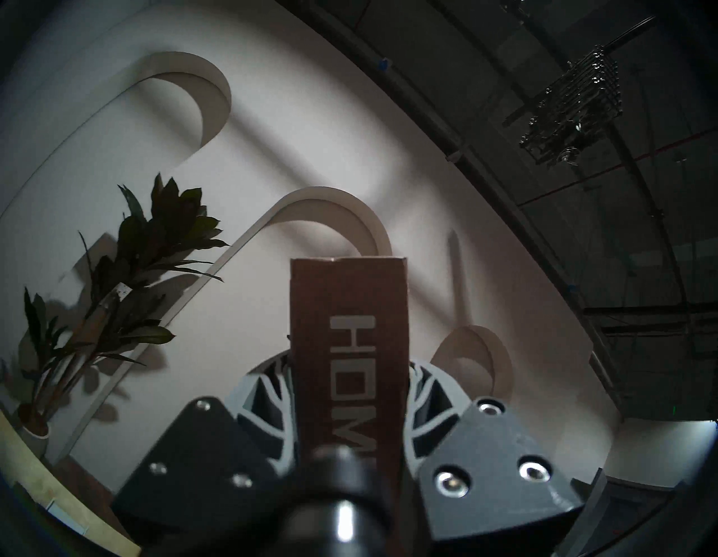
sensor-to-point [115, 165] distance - 132 cm
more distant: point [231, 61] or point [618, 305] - Point [618, 305]
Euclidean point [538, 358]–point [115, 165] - 319 cm
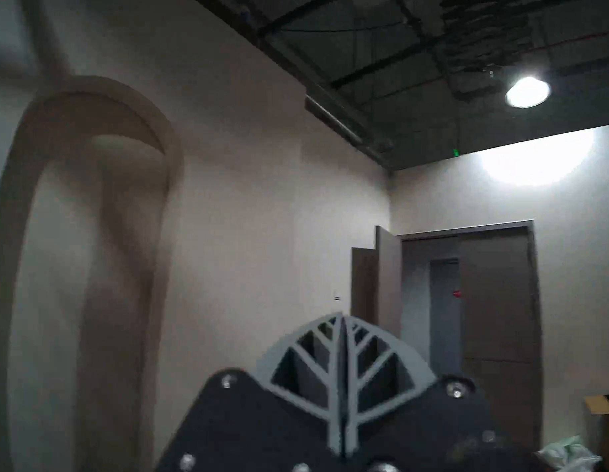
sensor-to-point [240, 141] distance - 204 cm
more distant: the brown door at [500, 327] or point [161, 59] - The brown door at [500, 327]
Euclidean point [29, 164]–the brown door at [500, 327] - 359 cm
